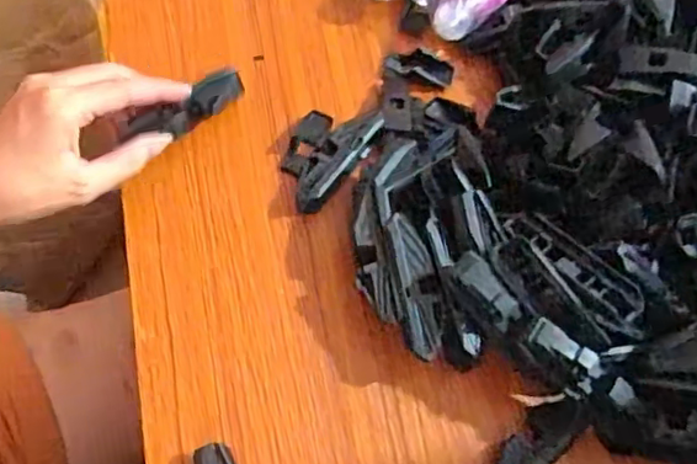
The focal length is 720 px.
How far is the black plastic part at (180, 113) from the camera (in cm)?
40.7
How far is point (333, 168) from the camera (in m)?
0.393
